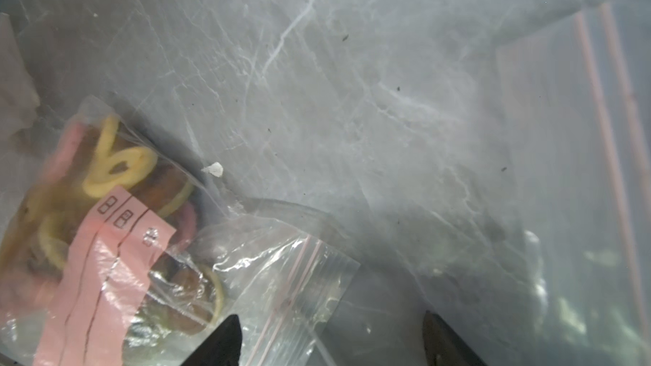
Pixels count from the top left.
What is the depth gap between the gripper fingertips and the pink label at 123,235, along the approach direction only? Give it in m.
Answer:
0.015
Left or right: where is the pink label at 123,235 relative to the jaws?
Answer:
left
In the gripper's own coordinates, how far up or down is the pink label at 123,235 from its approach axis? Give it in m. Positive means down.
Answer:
-0.030
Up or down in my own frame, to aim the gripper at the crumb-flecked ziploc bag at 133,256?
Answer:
up
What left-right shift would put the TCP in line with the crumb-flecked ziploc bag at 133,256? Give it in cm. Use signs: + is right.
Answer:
-8.0
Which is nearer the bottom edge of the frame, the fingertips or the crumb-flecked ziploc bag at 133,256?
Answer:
the fingertips
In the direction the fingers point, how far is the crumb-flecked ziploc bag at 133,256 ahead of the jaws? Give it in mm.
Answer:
12
